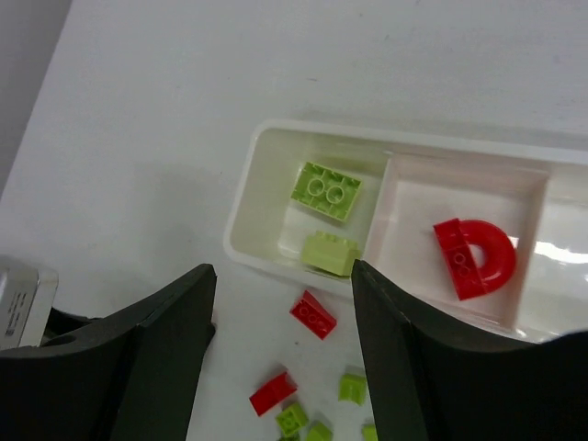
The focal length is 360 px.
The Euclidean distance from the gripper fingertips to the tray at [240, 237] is 0.106 m.
